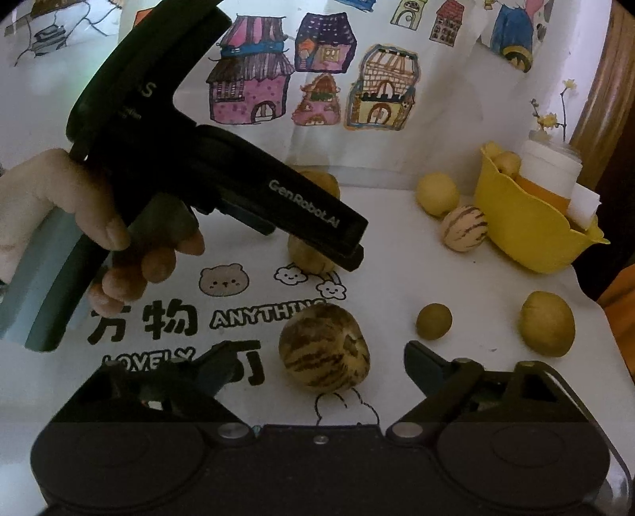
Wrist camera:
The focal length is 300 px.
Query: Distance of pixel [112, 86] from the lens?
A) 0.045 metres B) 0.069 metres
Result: B
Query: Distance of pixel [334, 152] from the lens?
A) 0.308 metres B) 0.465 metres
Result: A
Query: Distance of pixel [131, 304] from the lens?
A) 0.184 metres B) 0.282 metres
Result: A
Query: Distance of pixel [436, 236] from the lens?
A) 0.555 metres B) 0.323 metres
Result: B
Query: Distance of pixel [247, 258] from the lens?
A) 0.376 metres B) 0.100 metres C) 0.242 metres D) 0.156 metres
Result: C
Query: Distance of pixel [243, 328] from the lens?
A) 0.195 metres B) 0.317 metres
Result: A
